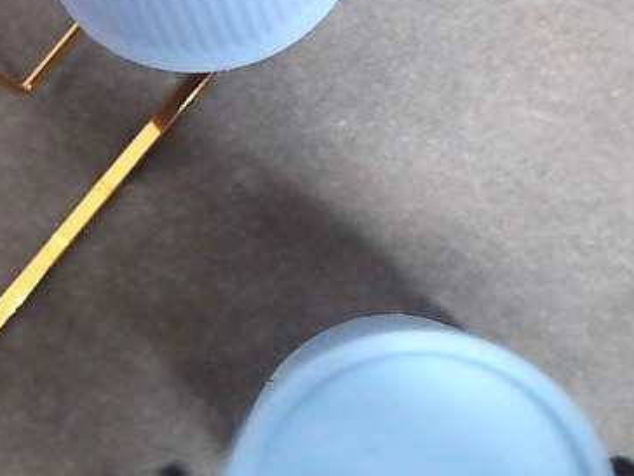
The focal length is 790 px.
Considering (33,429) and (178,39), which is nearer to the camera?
(178,39)

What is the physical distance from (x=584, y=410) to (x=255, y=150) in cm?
13.0

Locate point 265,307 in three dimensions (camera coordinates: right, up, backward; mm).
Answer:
(-16, -21, -243)

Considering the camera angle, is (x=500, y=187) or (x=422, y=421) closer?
(x=422, y=421)

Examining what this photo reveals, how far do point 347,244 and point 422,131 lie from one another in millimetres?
44

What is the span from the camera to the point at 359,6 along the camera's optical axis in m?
0.263

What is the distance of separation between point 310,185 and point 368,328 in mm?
141

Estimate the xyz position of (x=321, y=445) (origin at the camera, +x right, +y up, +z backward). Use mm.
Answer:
(1, -29, -108)

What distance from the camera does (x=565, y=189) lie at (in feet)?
0.806

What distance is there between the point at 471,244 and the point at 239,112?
84mm

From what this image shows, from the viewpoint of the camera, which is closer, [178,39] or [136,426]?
[178,39]

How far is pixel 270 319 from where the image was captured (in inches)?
9.54

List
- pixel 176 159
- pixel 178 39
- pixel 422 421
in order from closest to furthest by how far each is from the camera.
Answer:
pixel 422 421
pixel 178 39
pixel 176 159

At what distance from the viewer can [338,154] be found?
253mm

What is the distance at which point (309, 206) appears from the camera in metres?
0.249

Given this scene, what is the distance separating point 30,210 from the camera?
254mm

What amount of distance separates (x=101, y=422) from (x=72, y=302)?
0.123 ft

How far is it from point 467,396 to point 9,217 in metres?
0.187

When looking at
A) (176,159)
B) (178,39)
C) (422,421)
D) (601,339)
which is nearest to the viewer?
(422,421)

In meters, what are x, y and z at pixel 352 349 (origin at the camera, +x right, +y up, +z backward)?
(0.005, -0.016, -0.111)

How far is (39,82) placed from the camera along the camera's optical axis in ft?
0.862

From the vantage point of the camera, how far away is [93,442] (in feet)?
0.779

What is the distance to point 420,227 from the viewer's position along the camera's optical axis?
0.246 meters
